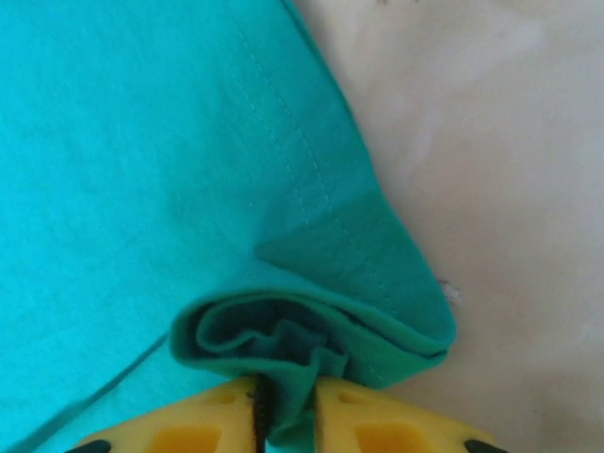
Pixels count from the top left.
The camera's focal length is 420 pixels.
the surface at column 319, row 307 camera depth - 8.5 cm
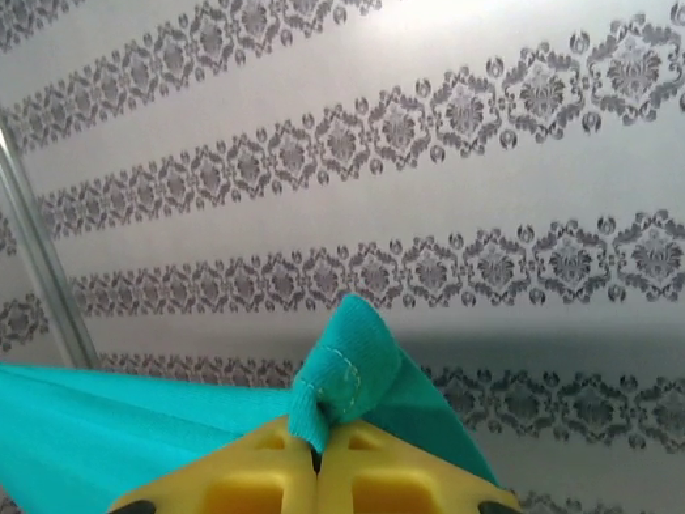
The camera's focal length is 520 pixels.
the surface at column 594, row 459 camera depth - 46.6 cm
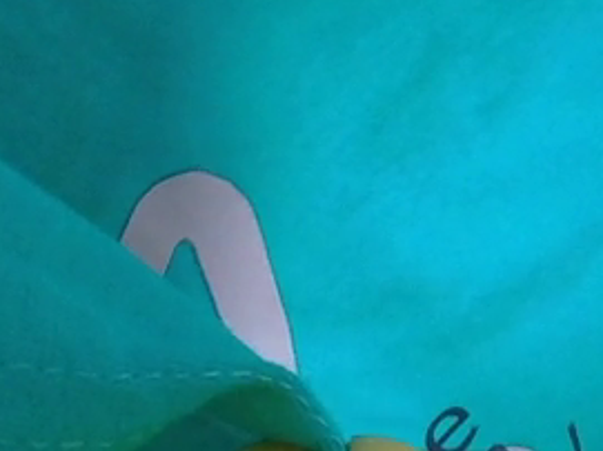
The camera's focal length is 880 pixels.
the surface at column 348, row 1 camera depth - 14.6 cm
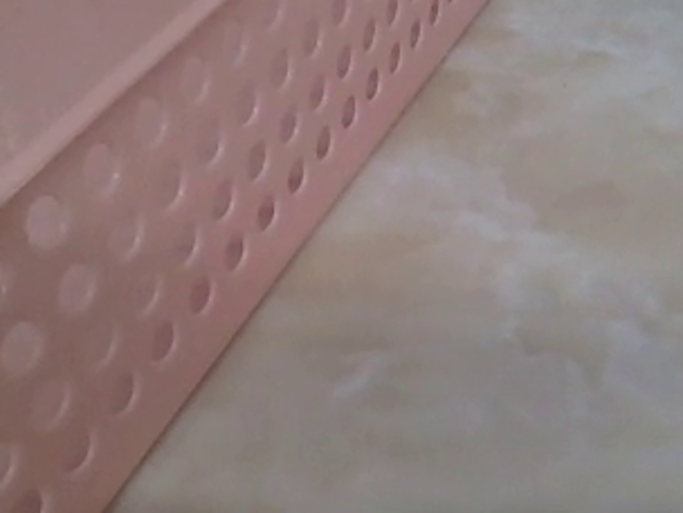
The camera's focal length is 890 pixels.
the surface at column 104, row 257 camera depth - 16.0 cm
